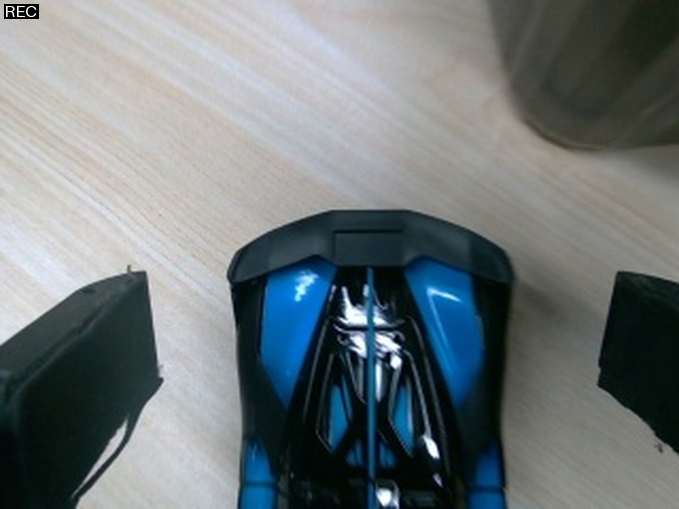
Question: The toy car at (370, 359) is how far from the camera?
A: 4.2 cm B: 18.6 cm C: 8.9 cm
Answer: C

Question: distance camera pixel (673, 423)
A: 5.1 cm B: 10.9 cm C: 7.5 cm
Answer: C

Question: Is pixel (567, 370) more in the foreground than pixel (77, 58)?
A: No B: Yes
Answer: B

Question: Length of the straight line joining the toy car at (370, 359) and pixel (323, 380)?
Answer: 1.0 cm.

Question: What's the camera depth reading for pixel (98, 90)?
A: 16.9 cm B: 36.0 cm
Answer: A

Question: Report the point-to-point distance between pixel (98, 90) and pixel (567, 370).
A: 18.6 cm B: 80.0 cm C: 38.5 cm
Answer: A

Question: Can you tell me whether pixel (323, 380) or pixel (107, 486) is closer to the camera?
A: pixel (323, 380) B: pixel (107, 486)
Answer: A

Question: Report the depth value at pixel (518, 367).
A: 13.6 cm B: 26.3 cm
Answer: A

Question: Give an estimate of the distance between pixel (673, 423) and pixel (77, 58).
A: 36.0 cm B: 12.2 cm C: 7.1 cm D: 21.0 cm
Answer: D

